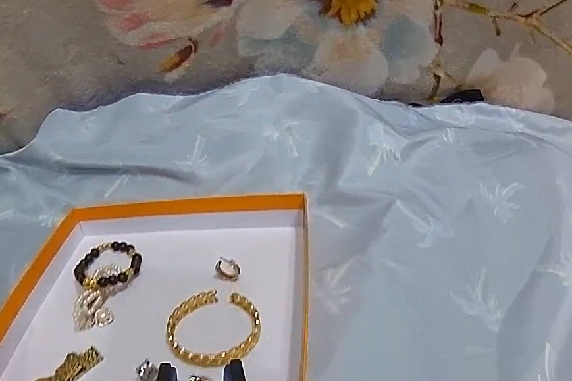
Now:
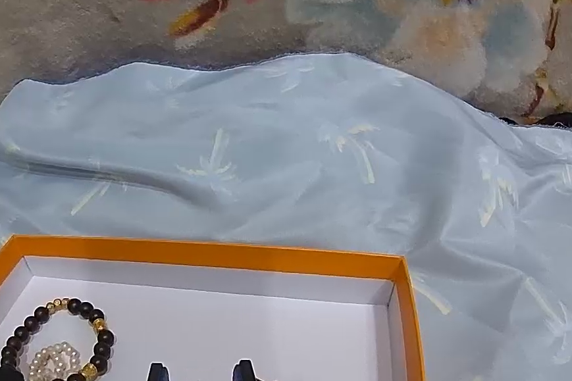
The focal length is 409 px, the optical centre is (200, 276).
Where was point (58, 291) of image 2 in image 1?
[102, 240]
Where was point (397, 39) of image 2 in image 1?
[317, 59]
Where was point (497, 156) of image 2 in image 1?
[383, 129]
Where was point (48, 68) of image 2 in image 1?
[73, 99]
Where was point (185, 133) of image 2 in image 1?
[176, 139]
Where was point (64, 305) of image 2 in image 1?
[109, 246]
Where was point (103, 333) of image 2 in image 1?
[135, 256]
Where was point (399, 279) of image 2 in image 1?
[303, 207]
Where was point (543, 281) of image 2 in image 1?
[412, 202]
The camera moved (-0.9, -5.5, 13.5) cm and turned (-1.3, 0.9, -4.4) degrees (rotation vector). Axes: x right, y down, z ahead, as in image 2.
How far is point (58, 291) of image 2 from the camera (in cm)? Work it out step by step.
Same point in image 1: (102, 240)
Lens distortion: too large to triangulate
Estimated depth ≈ 21.9 cm
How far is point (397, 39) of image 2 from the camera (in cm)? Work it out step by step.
Same point in image 1: (317, 59)
Lens distortion: too large to triangulate
Estimated depth ≈ 24.0 cm
